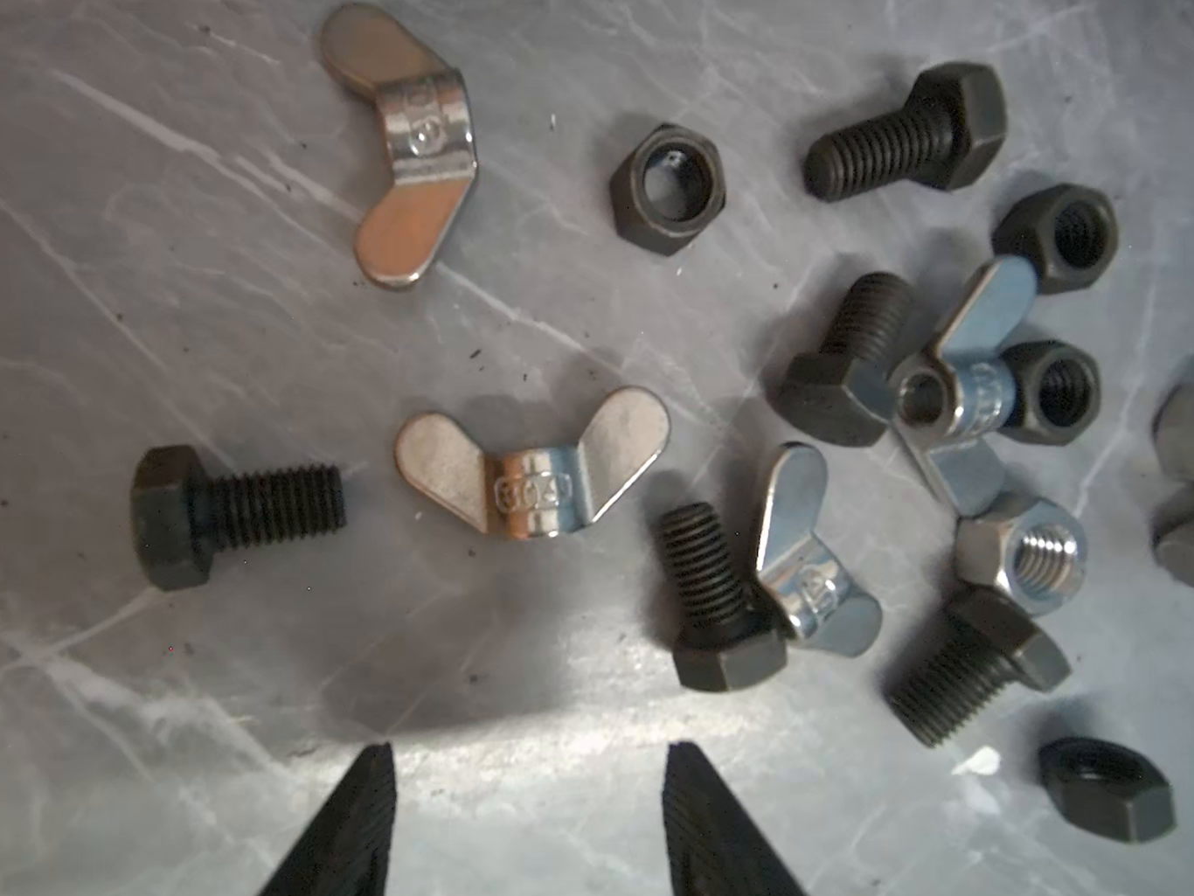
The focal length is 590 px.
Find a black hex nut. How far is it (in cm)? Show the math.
Pixel: (1108, 790)
Endpoints: (1092, 832), (1121, 746)
Apparent span = sqrt((1121 - 1092)**2 + (832 - 746)**2) = 91 px
Physical span ~ 2.1 cm
Depth = focal length * physical span / apparent span = 590 * 2.1 / 91 = 13.6 cm
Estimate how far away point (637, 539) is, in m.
0.133
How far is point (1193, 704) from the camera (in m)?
0.159
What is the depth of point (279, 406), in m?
0.121
